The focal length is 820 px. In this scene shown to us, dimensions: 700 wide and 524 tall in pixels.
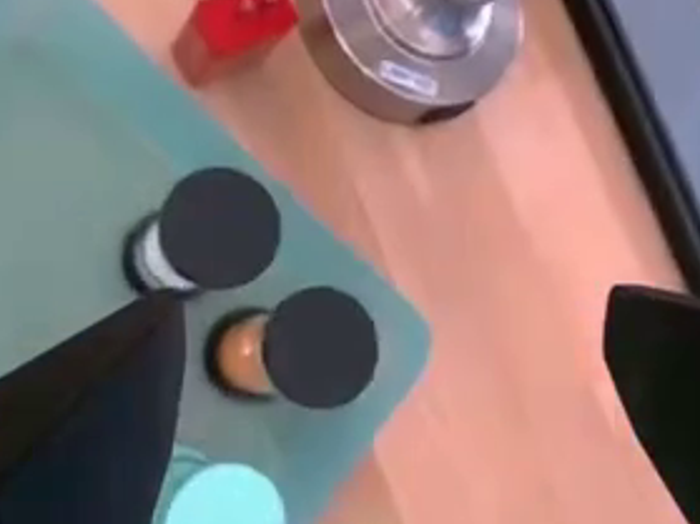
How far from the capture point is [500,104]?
1.613ft

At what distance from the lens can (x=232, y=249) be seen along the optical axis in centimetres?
30.6

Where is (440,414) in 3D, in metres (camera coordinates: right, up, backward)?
(0.048, -0.081, -0.449)

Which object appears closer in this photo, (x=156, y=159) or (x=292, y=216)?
(x=292, y=216)

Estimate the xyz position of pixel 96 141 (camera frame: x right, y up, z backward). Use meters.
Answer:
(-0.124, 0.059, -0.391)

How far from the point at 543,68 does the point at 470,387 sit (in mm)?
204

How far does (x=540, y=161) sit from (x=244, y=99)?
7.40 inches

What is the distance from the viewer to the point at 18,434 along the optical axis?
0.067 metres

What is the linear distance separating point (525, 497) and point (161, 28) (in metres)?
0.321

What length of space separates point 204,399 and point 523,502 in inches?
7.45

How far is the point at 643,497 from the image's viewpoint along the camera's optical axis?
1.626 ft

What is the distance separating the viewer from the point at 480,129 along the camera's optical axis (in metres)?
0.483

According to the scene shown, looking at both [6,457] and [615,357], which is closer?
[6,457]

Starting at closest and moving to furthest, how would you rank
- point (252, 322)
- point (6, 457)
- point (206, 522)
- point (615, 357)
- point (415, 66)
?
point (6, 457)
point (615, 357)
point (206, 522)
point (252, 322)
point (415, 66)

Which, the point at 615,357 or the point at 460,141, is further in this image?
the point at 460,141

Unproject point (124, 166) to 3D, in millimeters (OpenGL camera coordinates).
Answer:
(-111, 47, -395)

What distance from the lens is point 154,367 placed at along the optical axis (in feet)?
0.308

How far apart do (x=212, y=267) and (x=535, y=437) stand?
0.816 feet

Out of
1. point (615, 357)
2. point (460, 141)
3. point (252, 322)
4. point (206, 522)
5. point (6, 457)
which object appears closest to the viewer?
point (6, 457)

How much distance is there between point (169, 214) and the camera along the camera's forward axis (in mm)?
300

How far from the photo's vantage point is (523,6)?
50.7cm

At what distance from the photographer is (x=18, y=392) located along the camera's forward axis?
0.076m

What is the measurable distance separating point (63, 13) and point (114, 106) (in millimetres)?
59
